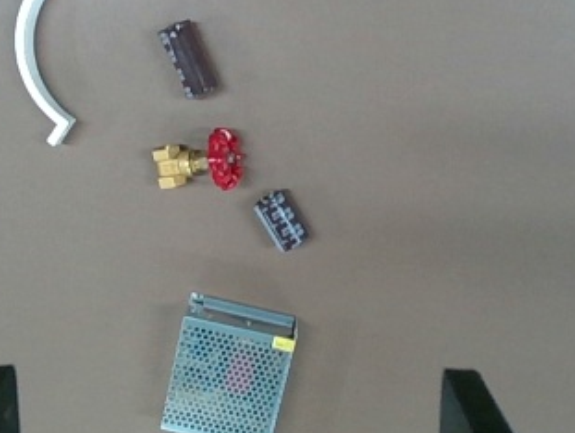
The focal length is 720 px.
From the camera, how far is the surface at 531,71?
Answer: 60.2 centimetres
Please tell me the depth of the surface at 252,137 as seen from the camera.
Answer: 62.0 centimetres
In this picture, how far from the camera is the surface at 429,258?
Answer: 64.6 centimetres
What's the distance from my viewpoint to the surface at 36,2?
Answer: 58.0 centimetres
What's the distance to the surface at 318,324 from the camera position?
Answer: 66.4 centimetres
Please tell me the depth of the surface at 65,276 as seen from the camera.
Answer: 65.6 centimetres
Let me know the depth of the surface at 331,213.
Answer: 63.7 centimetres
